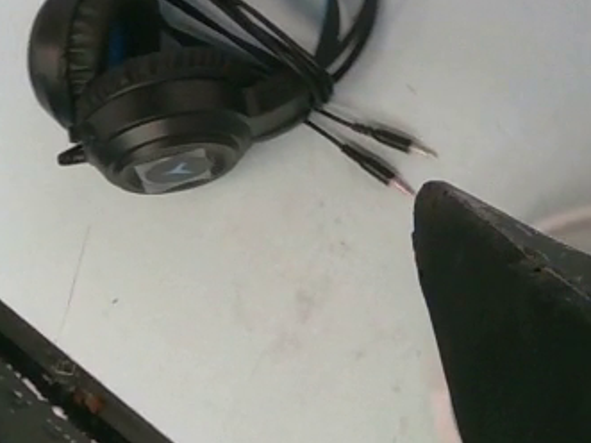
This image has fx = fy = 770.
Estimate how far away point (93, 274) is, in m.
0.485
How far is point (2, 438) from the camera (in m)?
0.470
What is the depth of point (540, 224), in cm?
36.8
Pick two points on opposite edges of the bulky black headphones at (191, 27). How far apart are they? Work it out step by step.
True size ≈ 20.2 cm
Opposite edges: (31, 33), (374, 21)
Size in pixels = √((374 - 31)² + (33 - 21)²) = 343 px
